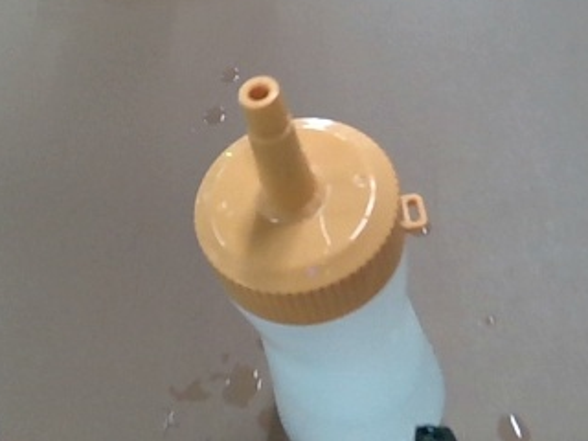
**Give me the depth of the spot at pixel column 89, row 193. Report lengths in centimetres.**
39.7 cm.

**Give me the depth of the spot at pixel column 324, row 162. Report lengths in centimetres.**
17.8 cm.

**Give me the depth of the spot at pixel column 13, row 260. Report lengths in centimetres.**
38.2 cm.

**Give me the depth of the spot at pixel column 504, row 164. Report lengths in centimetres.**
35.8 cm.

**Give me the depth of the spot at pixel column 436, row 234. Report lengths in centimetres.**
34.5 cm.

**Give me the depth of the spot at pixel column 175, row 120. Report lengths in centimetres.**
41.3 cm.

